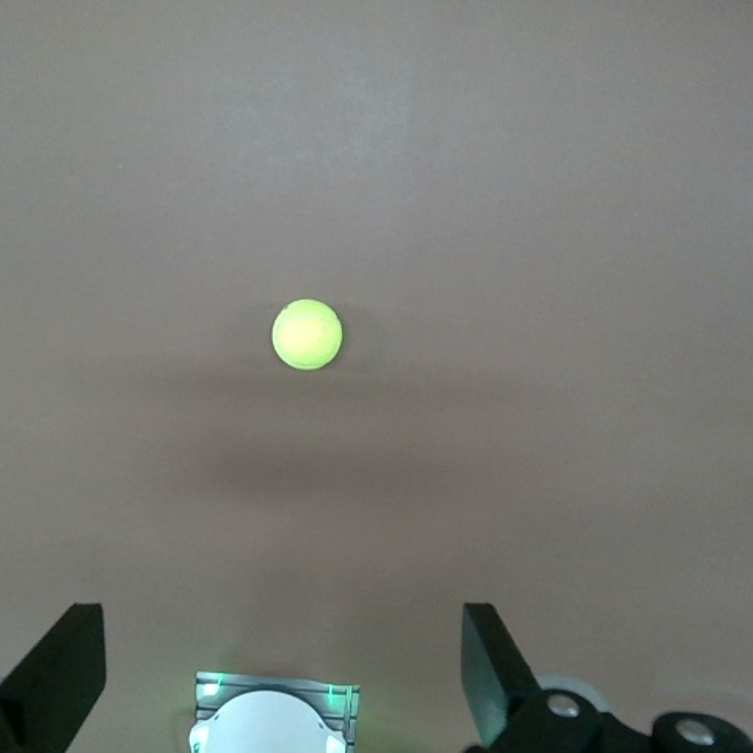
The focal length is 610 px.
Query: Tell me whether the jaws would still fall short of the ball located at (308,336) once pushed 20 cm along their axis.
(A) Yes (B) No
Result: A
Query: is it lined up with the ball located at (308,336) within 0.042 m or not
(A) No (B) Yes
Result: A
